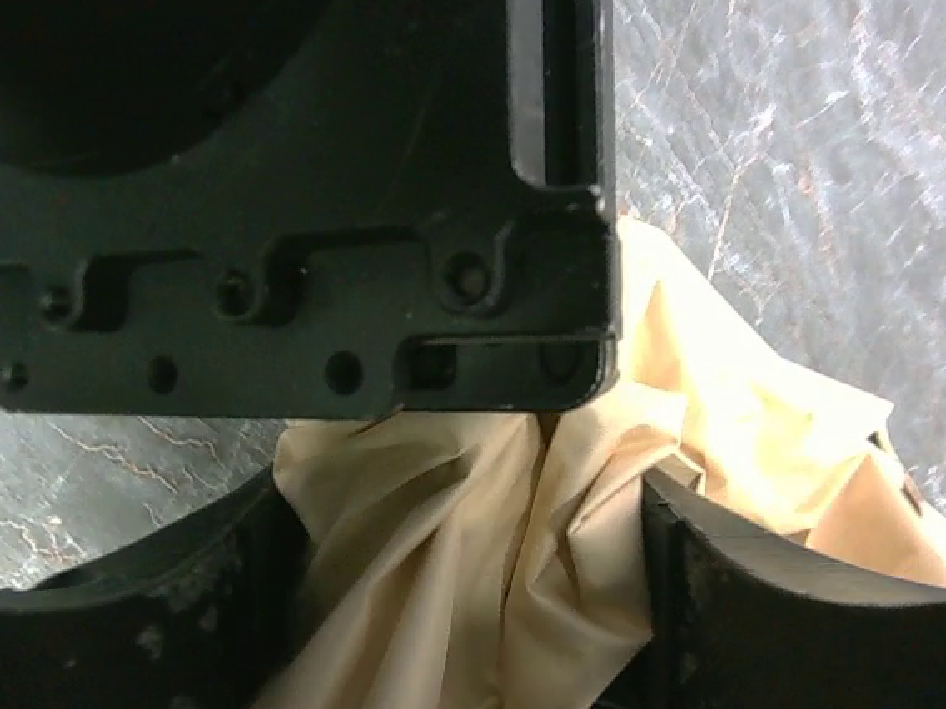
How far must the fingertips go to be at the fabric near column 473, row 604? Roughly is fine. Use a full sentence. -> The fabric near column 473, row 604 sits 5 centimeters from the gripper's fingertips.
